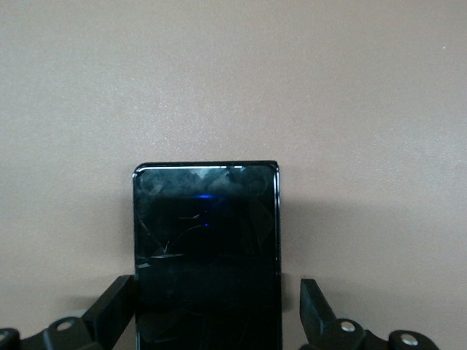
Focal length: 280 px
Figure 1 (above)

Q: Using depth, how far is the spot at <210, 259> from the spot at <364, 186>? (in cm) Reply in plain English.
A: It comes to 9.2 cm.
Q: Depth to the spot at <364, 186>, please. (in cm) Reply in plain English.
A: Its depth is about 15.5 cm.
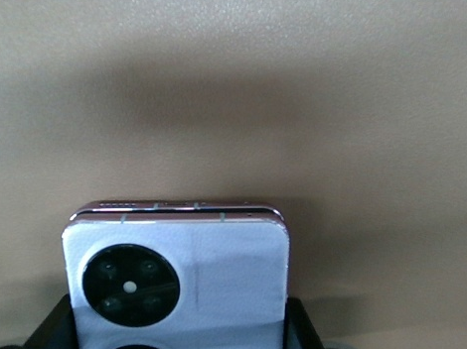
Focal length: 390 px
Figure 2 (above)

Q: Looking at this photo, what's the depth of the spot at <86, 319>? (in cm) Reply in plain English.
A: About 13.0 cm.
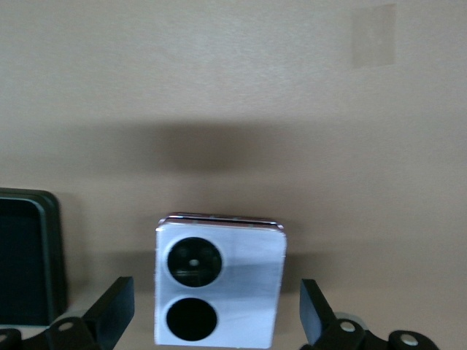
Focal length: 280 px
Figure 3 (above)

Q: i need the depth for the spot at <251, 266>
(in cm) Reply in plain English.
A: I'd estimate 16.5 cm.
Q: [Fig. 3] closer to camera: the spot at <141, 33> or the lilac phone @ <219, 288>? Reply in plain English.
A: Going with the spot at <141, 33>.
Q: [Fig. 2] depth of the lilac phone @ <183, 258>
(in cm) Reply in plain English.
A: 12.2 cm, roughly.
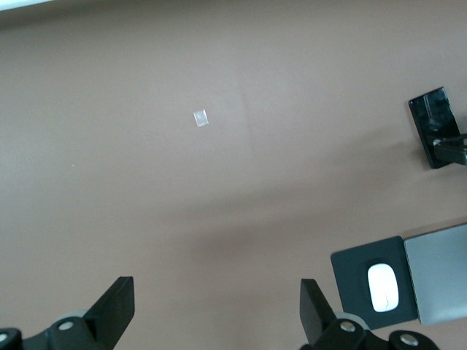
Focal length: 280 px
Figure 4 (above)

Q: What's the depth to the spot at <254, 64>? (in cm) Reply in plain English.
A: About 57.4 cm from the camera.
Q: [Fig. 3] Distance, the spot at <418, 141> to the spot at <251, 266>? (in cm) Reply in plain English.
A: It's about 12.2 cm.
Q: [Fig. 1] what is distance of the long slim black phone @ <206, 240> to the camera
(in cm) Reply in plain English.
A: The camera is 13.6 cm from the long slim black phone @ <206, 240>.
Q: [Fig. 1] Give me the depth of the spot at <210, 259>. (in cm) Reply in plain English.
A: About 13.6 cm.
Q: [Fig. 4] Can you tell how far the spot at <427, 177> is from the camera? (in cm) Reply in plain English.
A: Roughly 60.1 cm from the viewpoint.
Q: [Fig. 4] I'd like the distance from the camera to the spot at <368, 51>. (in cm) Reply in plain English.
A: Estimated at 56.9 cm.
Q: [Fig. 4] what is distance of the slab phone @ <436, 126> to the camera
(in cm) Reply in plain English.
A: The slab phone @ <436, 126> sits about 58.2 cm away.
